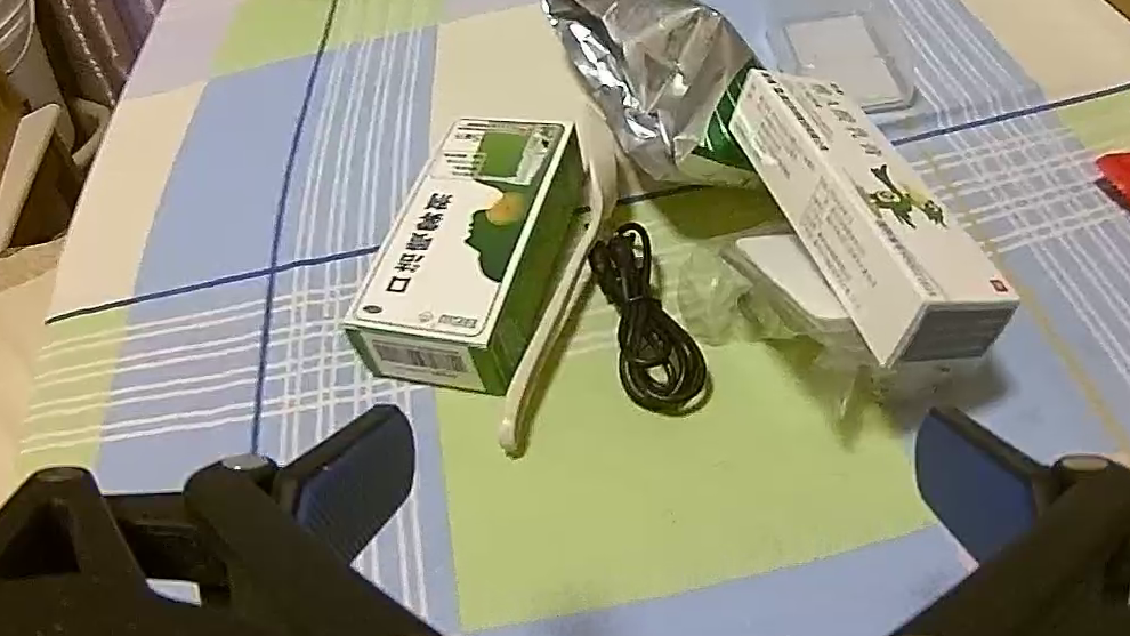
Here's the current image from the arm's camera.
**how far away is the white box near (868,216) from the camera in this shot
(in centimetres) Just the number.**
24.3

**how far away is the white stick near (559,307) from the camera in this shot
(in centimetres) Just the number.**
29.7

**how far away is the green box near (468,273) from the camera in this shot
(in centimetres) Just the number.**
28.9

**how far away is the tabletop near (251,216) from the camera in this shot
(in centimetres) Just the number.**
36.4

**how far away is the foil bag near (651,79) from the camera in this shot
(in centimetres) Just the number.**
35.5

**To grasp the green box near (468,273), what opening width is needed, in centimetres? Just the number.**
6.6

